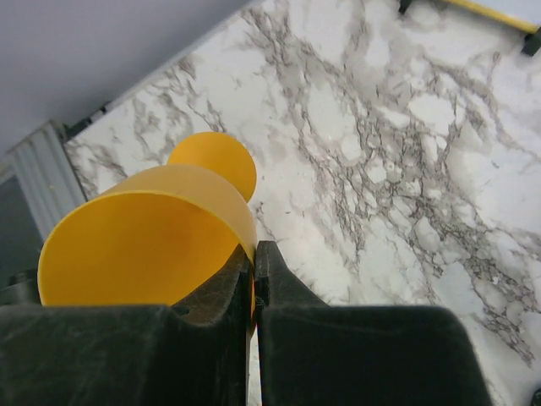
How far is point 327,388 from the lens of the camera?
3.0 cm

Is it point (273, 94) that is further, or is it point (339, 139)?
point (273, 94)

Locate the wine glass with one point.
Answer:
(144, 245)

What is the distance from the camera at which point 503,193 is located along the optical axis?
14.38 inches

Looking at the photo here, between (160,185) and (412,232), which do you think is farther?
(412,232)

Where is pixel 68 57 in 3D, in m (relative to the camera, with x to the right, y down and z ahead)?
(-0.267, -0.192, 0.430)

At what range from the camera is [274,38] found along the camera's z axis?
449 mm

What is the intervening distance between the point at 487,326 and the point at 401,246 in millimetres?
120

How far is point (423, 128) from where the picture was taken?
1.286 feet

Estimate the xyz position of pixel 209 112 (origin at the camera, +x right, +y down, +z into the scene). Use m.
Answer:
(-0.087, -0.126, 0.458)

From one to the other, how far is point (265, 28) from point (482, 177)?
1.095 feet

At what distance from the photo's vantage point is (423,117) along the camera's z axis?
0.394 meters

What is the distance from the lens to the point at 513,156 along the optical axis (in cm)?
36.7

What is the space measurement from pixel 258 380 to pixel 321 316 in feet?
0.124

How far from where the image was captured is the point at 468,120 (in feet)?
1.253

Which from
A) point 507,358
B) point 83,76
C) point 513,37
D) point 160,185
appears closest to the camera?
point 160,185

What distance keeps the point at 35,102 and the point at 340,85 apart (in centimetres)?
42.4

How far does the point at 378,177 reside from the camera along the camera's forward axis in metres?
0.397
